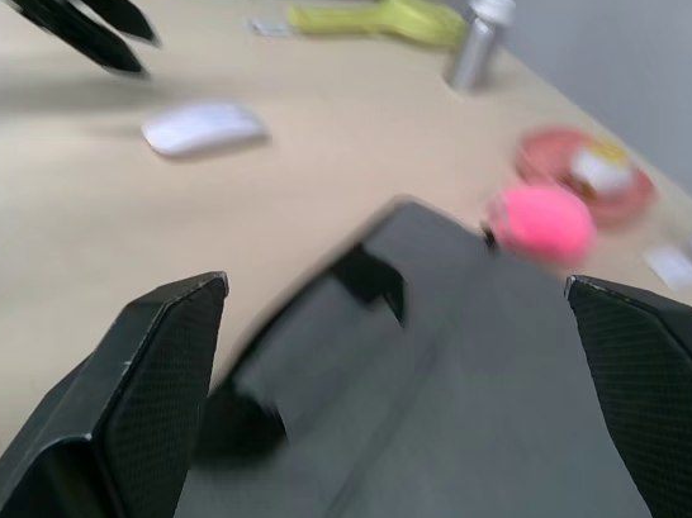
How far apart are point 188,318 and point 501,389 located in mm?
258

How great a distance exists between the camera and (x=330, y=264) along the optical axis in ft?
1.170

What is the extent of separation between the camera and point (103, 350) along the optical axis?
0.069 metres

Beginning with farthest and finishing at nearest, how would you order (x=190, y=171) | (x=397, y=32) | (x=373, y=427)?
1. (x=397, y=32)
2. (x=190, y=171)
3. (x=373, y=427)

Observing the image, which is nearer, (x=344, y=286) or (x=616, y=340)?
(x=616, y=340)

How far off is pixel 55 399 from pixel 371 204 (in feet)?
1.239

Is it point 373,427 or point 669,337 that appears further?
point 373,427

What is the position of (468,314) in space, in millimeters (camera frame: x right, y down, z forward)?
(83, 38, 339)

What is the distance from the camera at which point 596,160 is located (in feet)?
1.689

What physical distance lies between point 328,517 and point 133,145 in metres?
0.335

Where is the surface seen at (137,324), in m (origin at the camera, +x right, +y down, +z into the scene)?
(-0.030, 0.010, 0.073)

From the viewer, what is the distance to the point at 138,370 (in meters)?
0.065

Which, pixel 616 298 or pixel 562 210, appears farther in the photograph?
pixel 562 210

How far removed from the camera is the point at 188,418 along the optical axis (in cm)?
8.2

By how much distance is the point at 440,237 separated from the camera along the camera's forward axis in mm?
395

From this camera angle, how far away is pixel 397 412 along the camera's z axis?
0.914ft

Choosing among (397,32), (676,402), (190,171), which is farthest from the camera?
(397,32)

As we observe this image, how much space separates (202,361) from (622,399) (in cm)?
7.2

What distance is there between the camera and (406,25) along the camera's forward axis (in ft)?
2.295

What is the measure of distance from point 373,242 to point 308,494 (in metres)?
0.186

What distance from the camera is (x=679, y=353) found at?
68mm

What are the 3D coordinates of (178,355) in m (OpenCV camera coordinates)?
(-0.026, 0.015, 0.077)

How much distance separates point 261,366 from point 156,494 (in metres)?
0.212
